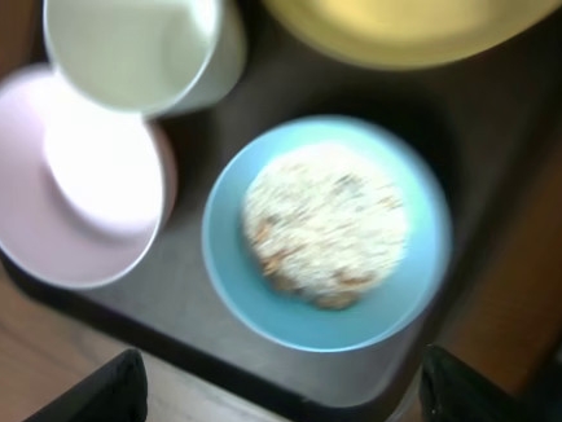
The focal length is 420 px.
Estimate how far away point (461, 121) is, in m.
0.229
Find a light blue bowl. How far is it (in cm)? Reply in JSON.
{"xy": [233, 259], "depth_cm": 24.2}
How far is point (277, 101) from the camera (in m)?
0.245
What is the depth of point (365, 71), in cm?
23.3
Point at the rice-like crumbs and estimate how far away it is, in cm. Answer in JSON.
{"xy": [325, 222], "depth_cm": 24.9}
